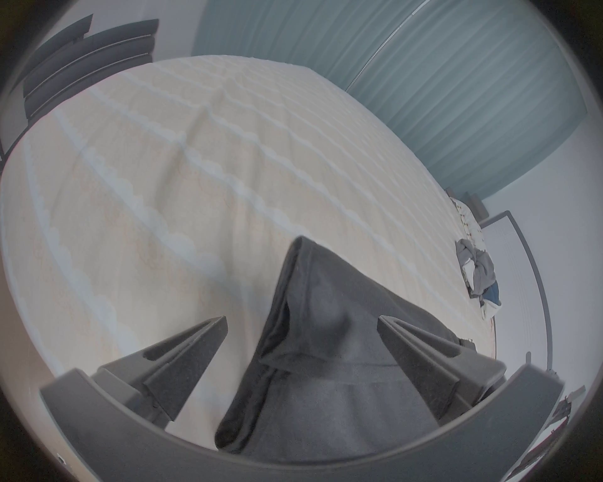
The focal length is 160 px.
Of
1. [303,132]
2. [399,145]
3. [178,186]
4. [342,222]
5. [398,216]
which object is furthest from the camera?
[399,145]

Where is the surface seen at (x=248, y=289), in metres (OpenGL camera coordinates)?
(-0.039, -0.036, -0.116)

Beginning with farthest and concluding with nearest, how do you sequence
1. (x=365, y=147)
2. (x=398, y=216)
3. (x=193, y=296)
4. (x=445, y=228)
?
(x=445, y=228) > (x=365, y=147) > (x=398, y=216) > (x=193, y=296)

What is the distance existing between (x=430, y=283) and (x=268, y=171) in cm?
34.0

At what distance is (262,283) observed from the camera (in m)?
0.12

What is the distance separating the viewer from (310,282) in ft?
0.42

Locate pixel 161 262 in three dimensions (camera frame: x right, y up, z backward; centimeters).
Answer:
(-9.6, -1.4, -9.1)

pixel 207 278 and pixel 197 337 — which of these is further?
pixel 207 278

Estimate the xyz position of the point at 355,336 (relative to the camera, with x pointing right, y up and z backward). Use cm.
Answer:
(4.7, -8.2, -12.4)

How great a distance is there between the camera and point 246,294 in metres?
0.11

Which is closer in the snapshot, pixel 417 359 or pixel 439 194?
pixel 417 359

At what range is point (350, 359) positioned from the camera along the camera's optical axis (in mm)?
111

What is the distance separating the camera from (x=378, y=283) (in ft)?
0.60

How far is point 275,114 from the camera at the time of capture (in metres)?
0.24

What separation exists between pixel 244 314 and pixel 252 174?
0.14 m

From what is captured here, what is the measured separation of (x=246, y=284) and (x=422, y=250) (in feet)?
1.12

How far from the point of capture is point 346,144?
0.31 m

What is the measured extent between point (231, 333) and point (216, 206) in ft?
0.33

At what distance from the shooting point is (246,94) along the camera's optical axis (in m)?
0.23

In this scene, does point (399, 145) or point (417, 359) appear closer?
point (417, 359)

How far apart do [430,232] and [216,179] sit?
19.27 inches

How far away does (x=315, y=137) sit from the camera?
0.861 ft

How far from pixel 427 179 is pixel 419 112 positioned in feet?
2.42
